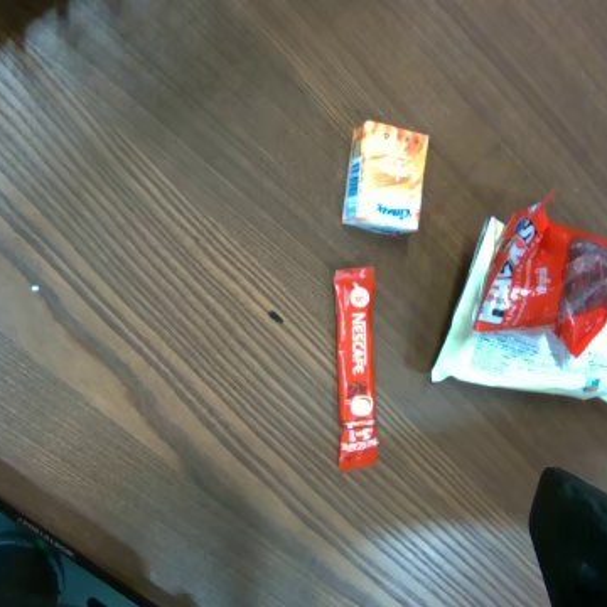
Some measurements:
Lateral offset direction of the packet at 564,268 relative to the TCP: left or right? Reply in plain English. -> From what I can see, right.
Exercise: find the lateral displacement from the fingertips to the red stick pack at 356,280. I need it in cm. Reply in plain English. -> I'd say 7.4 centimetres to the right.
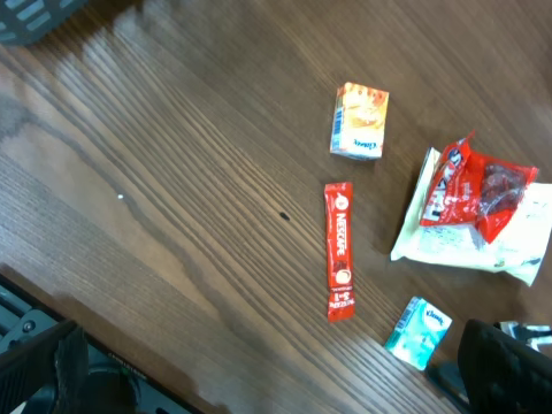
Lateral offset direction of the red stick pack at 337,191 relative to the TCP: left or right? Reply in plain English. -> From what I can see, right.
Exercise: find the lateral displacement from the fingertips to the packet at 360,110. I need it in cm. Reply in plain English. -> I'd say 9.3 centimetres to the right.
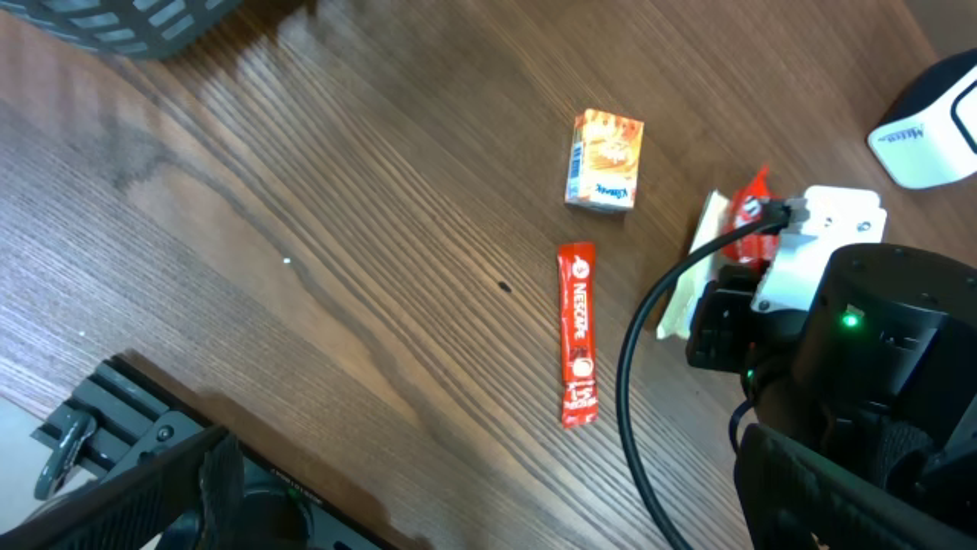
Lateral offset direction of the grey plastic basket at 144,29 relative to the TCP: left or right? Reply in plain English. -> From what I can see, left.
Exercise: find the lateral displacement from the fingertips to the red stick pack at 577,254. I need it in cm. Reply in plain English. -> I'd say 7.4 centimetres to the right.
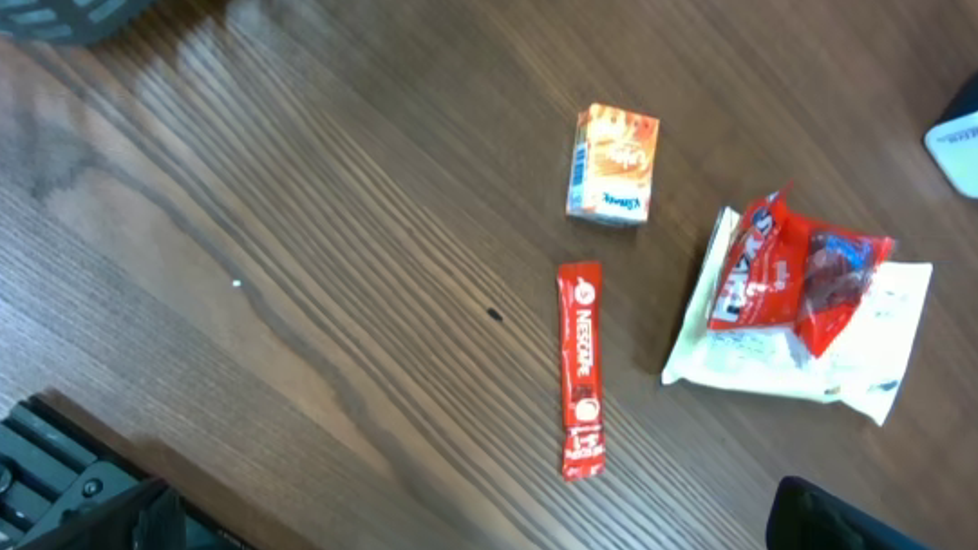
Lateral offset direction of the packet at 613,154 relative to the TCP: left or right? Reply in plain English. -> From what I can see, right.
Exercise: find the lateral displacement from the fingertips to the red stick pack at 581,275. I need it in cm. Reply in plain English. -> I'd say 7.4 centimetres to the right.
